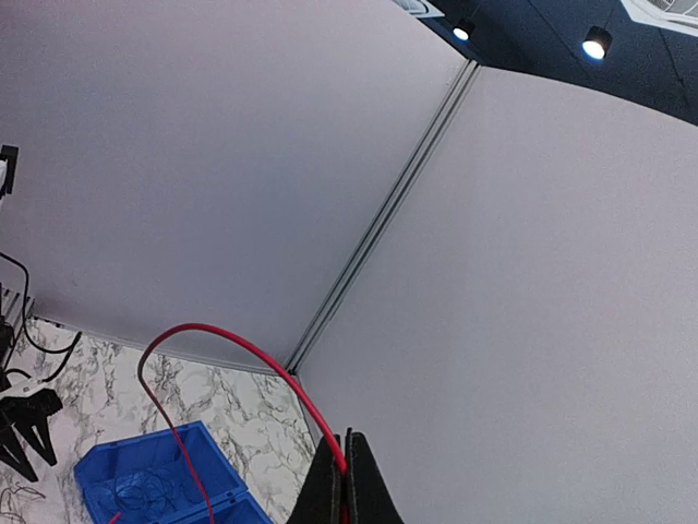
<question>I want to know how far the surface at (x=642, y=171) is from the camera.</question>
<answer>0.409 meters.</answer>
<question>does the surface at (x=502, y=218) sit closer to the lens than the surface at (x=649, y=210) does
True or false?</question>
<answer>False.</answer>
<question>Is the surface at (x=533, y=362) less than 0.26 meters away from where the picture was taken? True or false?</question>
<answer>False.</answer>
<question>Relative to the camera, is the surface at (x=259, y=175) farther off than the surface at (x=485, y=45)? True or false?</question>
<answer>False.</answer>
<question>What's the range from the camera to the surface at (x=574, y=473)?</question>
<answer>0.378 meters.</answer>
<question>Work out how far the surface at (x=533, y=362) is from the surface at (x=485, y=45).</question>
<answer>4.343 meters.</answer>
